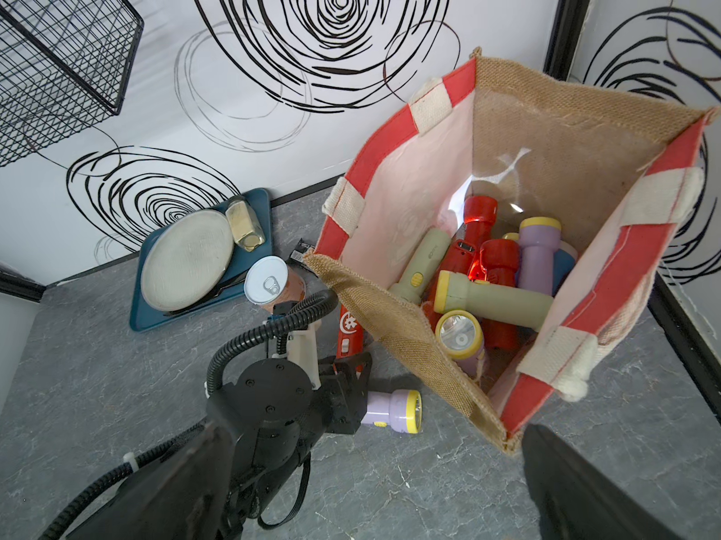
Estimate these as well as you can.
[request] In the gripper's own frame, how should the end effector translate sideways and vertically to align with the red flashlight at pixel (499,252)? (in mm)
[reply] 145 millimeters to the right, 59 millimeters down
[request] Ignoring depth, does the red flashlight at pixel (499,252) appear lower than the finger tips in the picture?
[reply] no
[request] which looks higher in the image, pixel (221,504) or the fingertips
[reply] the fingertips
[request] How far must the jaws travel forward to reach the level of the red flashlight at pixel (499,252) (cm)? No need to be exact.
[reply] around 27 centimeters
